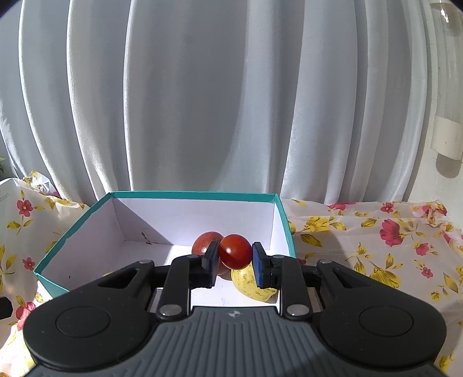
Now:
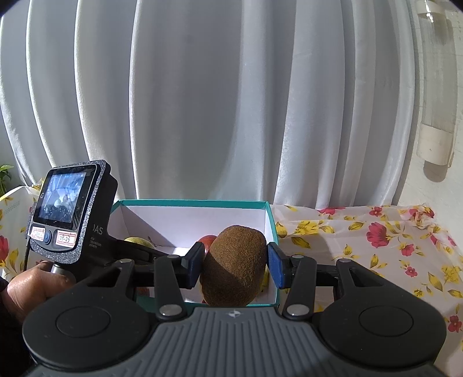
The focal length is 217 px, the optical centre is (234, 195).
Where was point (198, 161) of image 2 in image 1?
[198, 150]
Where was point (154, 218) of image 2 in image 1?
[149, 212]
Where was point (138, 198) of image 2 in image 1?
[132, 189]
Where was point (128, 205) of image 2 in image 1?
[120, 197]
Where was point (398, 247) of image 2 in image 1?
[412, 246]
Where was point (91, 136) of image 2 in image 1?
[83, 122]
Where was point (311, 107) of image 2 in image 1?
[322, 93]
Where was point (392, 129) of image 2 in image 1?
[403, 122]
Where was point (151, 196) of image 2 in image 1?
[147, 188]
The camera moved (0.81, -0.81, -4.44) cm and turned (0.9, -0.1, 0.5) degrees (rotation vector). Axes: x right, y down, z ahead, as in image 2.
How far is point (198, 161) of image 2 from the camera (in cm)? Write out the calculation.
Same point in image 1: (198, 150)
Lens distortion: small
Corrected for the turn = (198, 150) rotated by (-0.9, 0.1, -0.5) degrees = (198, 154)
Disparity in y = 154 - 161 = -7 px, too small to triangulate
Depth ≈ 48.8 cm
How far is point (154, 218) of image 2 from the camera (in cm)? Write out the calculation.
Same point in image 1: (149, 212)
Lens distortion: small
Corrected for the turn = (149, 212) rotated by (-0.9, 0.1, -0.5) degrees = (149, 216)
Disparity in x = 149 - 154 = -5 px, too small to triangulate
Depth ≈ 39.3 cm
